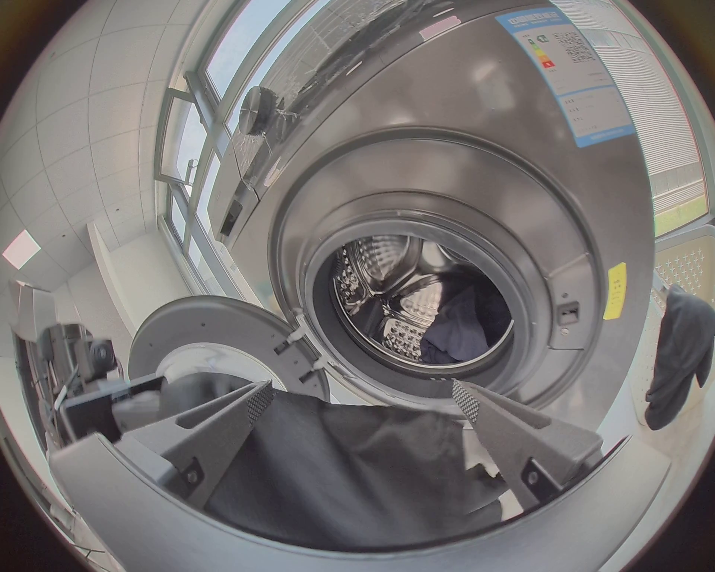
[INFO] pixel (361, 153) camera depth: 150 mm.
[INFO] pixel (517, 289) vs pixel (233, 154) nearer: Pixel (517, 289).
[INFO] farther one between pixel (533, 294) and pixel (460, 320): Pixel (460, 320).
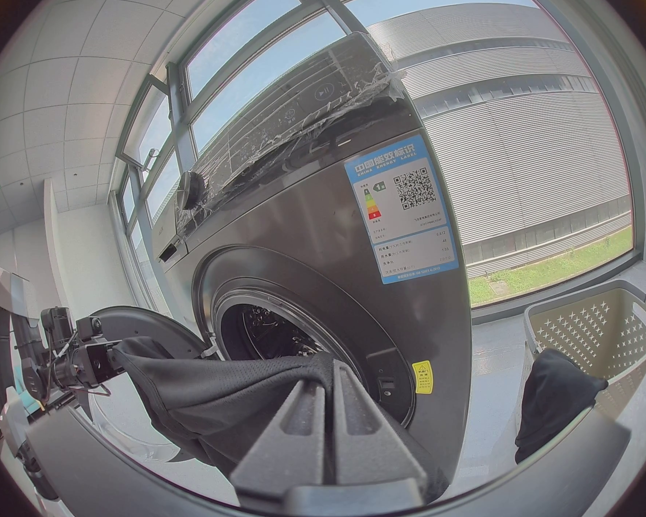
[INFO] pixel (374, 251) camera depth: 159 mm.
[INFO] pixel (479, 133) vs pixel (351, 345) nearer: Pixel (351, 345).
[INFO] farther one between pixel (201, 165) and pixel (316, 155): Pixel (201, 165).
